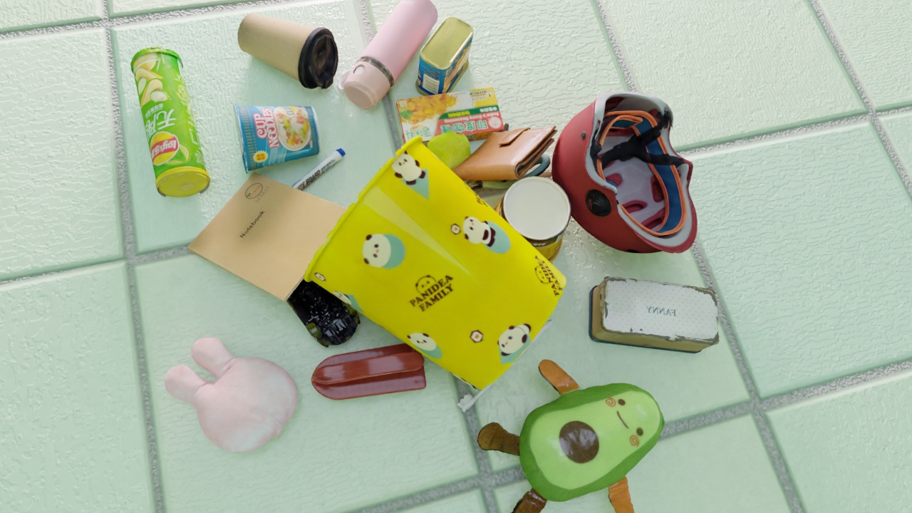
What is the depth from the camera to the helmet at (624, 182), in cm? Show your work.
Edge pixels: (624, 92), (624, 251)
Physical size parallel to the image plane ≈ 22.8 cm
Size in pixels = 251 − 92 = 159 px
Focal length ≈ 650 px
Distance = focal length × physical size / size in pixels = 650 × 22.8 / 159 = 93.2 cm
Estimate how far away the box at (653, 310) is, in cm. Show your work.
Edge pixels: (589, 308), (718, 322)
Physical size parallel to the image plane ≈ 18.3 cm
Size in pixels = √((718 − 589)² + (322 − 308)²) = 130 px
Distance = focal length × physical size / size in pixels = 650 × 18.3 / 130 = 91.5 cm
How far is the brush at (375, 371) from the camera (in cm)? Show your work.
Edge pixels: (311, 379), (423, 365)
Physical size parallel to the image plane ≈ 14.7 cm
Size in pixels = √((423 − 311)² + (379 − 365)²) = 113 px
Distance = focal length × physical size / size in pixels = 650 × 14.7 / 113 = 84.6 cm
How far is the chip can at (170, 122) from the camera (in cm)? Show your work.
Edge pixels: (149, 48), (186, 196)
Physical size parallel to the image plane ≈ 21.8 cm
Size in pixels = √((186 − 149)² + (196 − 48)²) = 153 px
Distance = focal length × physical size / size in pixels = 650 × 21.8 / 153 = 92.6 cm
